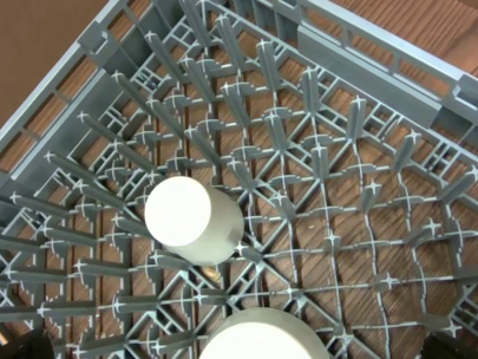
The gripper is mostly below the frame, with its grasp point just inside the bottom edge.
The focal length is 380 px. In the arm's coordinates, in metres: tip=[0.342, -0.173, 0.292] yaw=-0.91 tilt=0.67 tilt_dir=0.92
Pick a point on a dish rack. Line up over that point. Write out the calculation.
Dish rack: pixel (424, 195)
Where the gripper would land: (294, 312)
Gap right in the picture ≈ 0.125 m
Gap up in the picture ≈ 0.109 m
Picture right, in the arm's axes = (cos(yaw), sin(yaw)) = (cos(-0.91), sin(-0.91)) = (0.614, -0.790)
Picture up, in the arm's axes = (-sin(yaw), cos(yaw)) = (0.790, 0.614)
Move = gap right * picture right + gap up * picture up = 0.125 * (0.614, -0.790) + 0.109 * (0.790, 0.614) = (0.163, -0.032) m
New position = tip + move = (0.342, -0.173) + (0.163, -0.032) = (0.505, -0.205) m
Length of the move = sqrt(0.163^2 + (-0.032)^2) = 0.166 m
Already lined up (within 0.02 m)? 0.166 >= 0.02, so no
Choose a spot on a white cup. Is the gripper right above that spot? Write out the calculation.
White cup: pixel (194, 216)
Where the gripper would land: (294, 312)
Gap right in the picture ≈ -0.074 m
Gap up in the picture ≈ 0.075 m
Picture right, in the arm's axes = (cos(yaw), sin(yaw)) = (cos(-0.91), sin(-0.91)) = (0.614, -0.790)
Picture up, in the arm's axes = (-sin(yaw), cos(yaw)) = (0.790, 0.614)
Move = gap right * picture right + gap up * picture up = -0.074 * (0.614, -0.790) + 0.075 * (0.790, 0.614) = (0.014, 0.105) m
New position = tip + move = (0.342, -0.173) + (0.014, 0.105) = (0.356, -0.068) m
Length of the move = sqrt(0.014^2 + 0.105^2) = 0.106 m
Lined up (within 0.02 m)? 0.106 >= 0.02, so no
